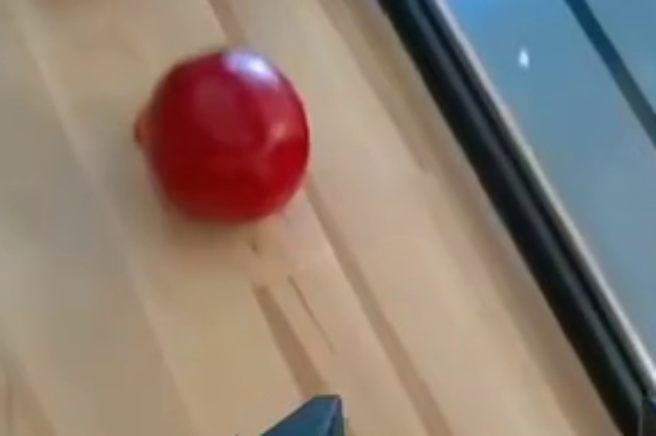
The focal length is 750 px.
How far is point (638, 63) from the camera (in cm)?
197.6
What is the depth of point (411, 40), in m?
0.407
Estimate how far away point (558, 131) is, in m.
1.730
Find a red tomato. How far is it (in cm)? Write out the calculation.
Position in the image: (221, 122)
Endpoints: (189, 61), (266, 214)
Size in pixels = √((266 - 189)² + (214 - 61)²) = 171 px
Actual size ≈ 6.5 cm
Depth = focal length · actual size / size in pixels = 750 · 6.5 / 171 = 28.5 cm
